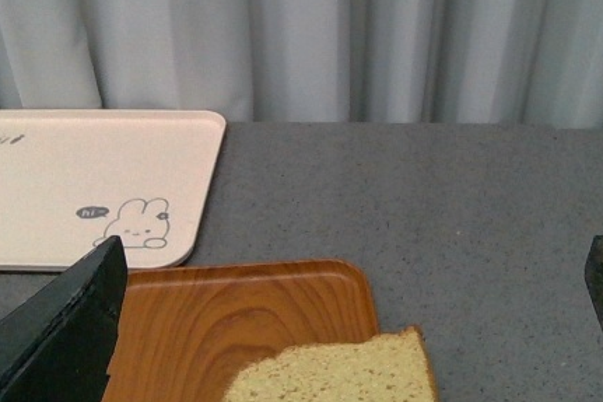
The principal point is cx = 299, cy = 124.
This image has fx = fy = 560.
Give three numbers, x, y, z, in cm: the position of the bread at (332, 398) relative to the camera, with axes x right, y down, z forward. (2.1, 17.5, 35.4)
